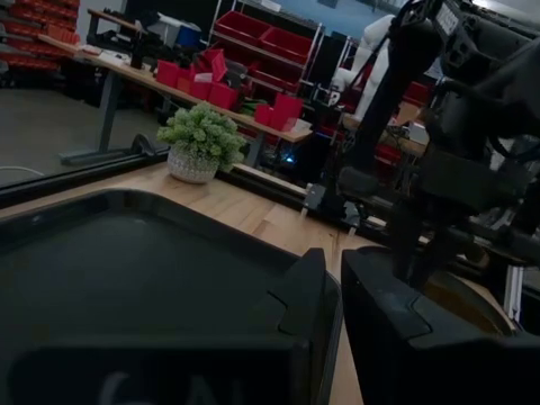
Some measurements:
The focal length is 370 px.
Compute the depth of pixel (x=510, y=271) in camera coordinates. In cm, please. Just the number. 66.1
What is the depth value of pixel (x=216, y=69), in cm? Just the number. 258.4
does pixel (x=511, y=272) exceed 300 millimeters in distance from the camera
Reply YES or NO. YES
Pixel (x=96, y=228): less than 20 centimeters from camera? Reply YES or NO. NO
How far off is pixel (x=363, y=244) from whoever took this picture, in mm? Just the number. 708
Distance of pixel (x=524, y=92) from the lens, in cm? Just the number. 22.6
